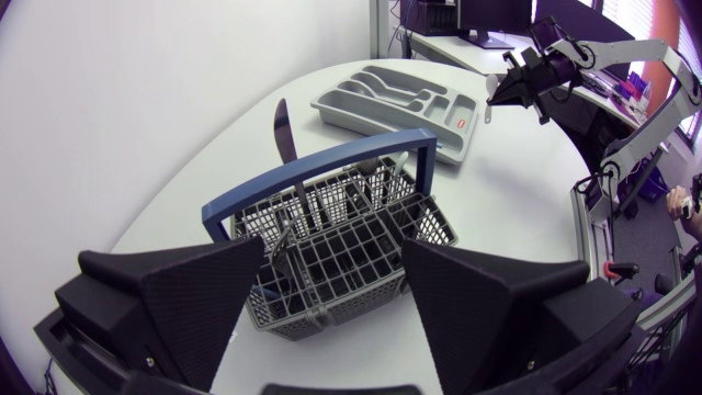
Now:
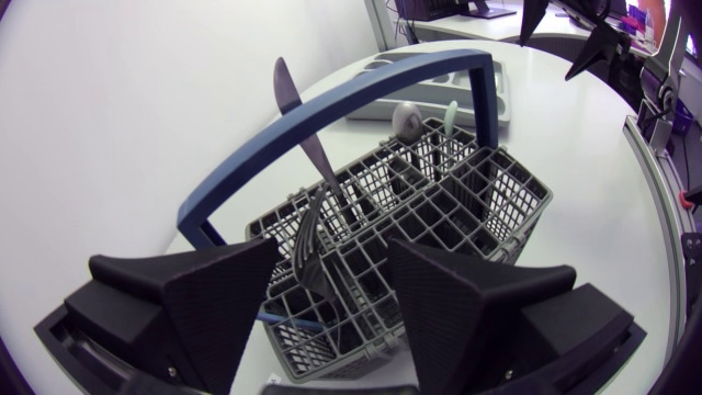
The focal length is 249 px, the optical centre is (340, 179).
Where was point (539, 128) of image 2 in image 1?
[488, 172]
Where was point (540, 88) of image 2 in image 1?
[504, 134]
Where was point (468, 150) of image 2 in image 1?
[409, 190]
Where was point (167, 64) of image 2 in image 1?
[173, 37]
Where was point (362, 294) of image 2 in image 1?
[309, 277]
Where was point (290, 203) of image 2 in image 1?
[267, 201]
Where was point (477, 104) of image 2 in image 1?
[420, 165]
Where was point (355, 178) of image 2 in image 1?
[319, 192]
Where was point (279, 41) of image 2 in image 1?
[279, 29]
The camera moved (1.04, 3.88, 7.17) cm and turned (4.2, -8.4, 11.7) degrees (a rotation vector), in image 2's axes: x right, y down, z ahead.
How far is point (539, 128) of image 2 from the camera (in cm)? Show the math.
In image 1: (488, 172)
Lens distortion: too large to triangulate
Estimated depth ≈ 32.8 cm
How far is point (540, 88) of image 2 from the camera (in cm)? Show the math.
In image 1: (504, 134)
Lens distortion: too large to triangulate
Estimated depth ≈ 40.2 cm
